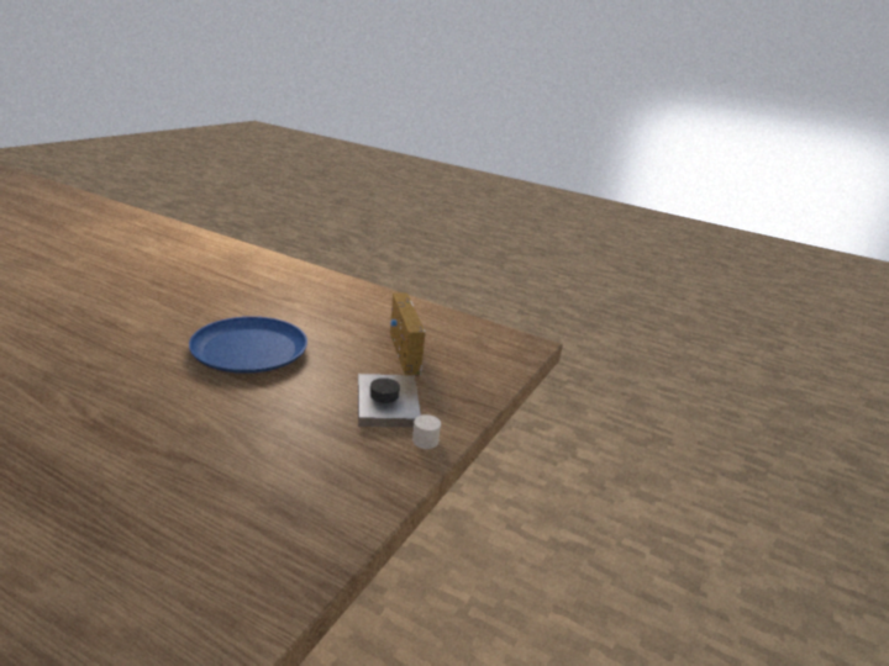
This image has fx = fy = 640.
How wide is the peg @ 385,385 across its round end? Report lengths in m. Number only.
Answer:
0.03
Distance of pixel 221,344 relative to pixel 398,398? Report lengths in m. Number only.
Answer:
0.25
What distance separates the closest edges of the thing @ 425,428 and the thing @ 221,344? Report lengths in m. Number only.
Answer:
0.19
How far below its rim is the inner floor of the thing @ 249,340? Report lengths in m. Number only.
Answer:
0.01
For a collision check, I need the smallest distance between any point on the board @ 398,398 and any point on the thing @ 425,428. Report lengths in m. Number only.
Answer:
0.01
